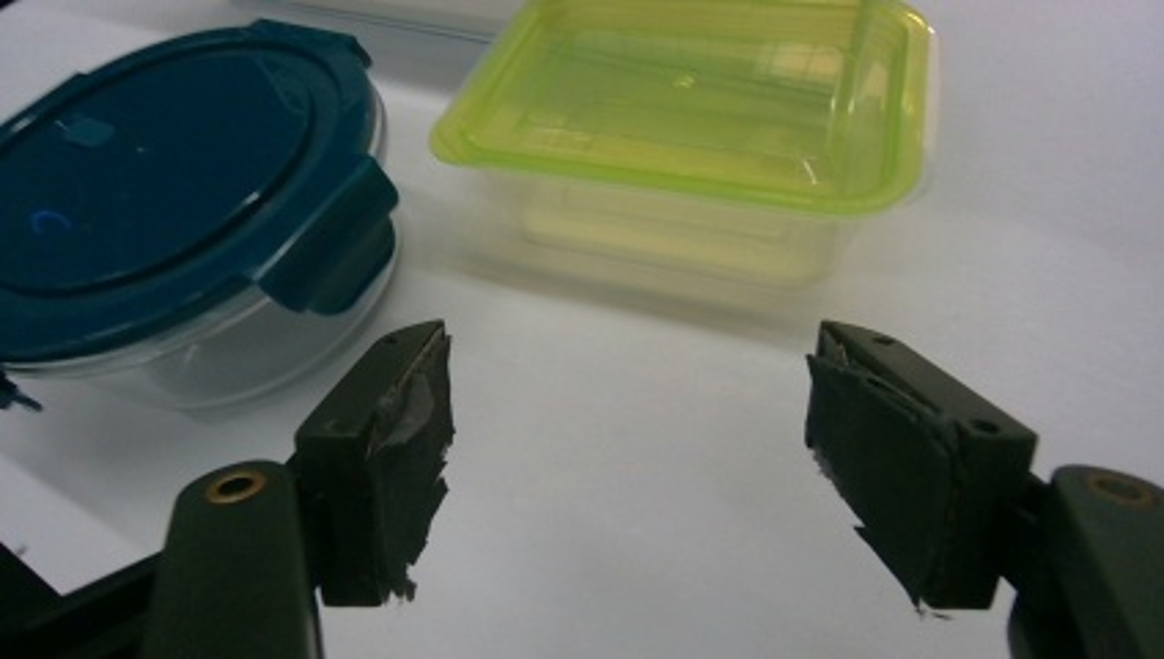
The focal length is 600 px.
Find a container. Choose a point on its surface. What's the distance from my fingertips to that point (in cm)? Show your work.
Where the fingertips would meet: at (628, 363), depth: about 11.2 cm
Container: at (693, 133), depth: about 25.9 cm
Ahead = object depth - fingertip depth = 25.9 - 11.2 = 14.7 cm
Right of the fingertips: about 4.0 cm
Down from the fingertips: about -9.2 cm
Distance = sqrt(ahead^2 + right^2 + down^2) = sqrt(14.7^2 + 4.0^2 + (-9.2)^2) = 17.8 cm
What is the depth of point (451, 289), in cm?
23.0
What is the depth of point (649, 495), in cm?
17.7
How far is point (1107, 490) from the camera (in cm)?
6.4
